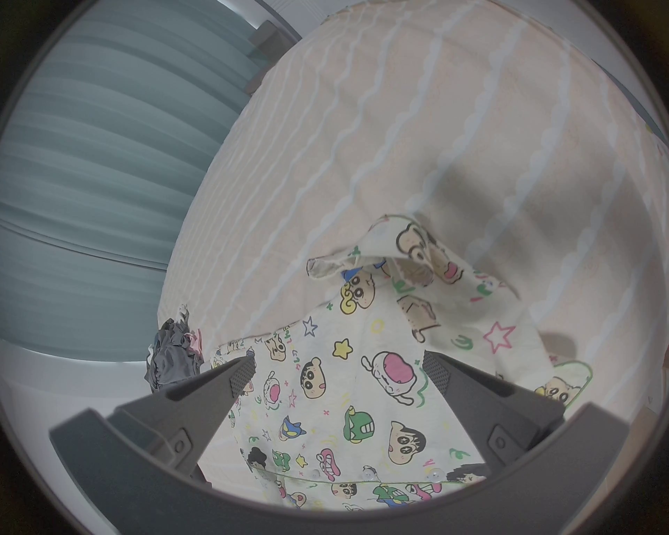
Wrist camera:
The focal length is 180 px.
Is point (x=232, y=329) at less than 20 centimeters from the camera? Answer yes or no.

No

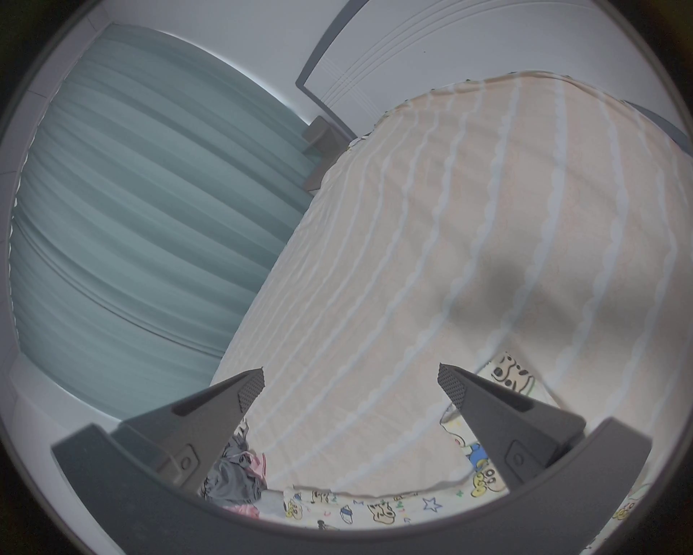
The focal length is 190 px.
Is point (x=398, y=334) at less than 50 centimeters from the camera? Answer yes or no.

Yes

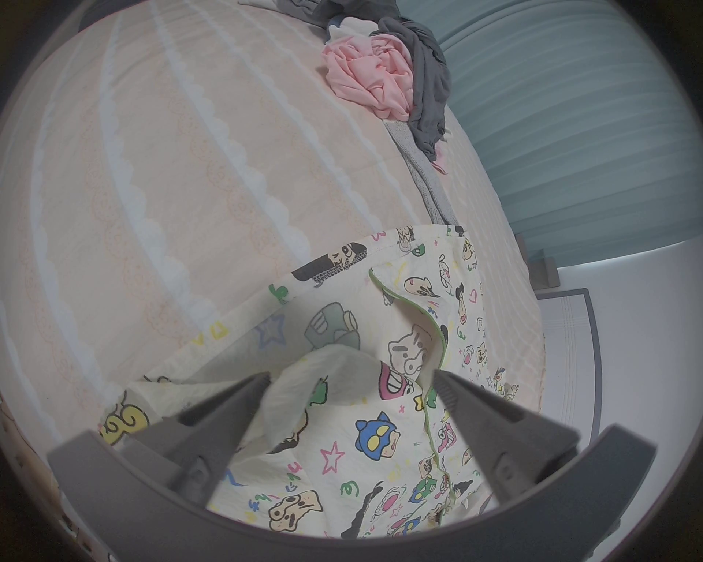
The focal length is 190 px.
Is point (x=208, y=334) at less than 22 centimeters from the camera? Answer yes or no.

Yes

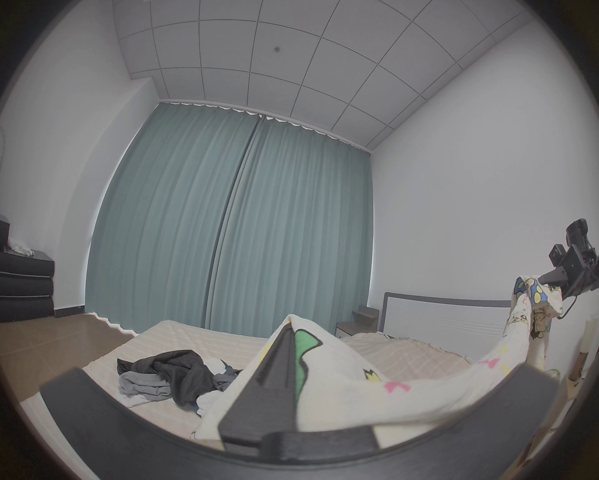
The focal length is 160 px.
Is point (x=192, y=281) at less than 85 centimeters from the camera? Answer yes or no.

No

